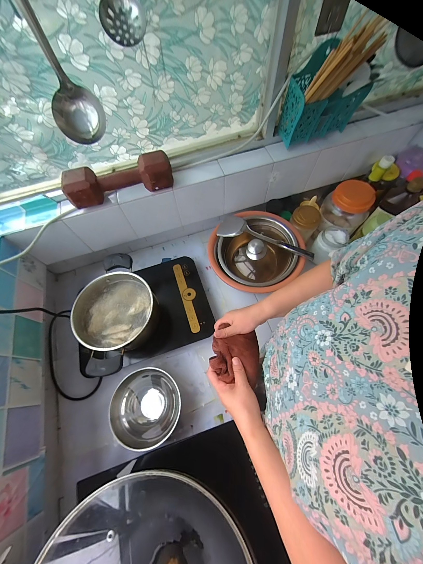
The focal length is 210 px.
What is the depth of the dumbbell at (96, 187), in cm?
51.5
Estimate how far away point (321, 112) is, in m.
0.471
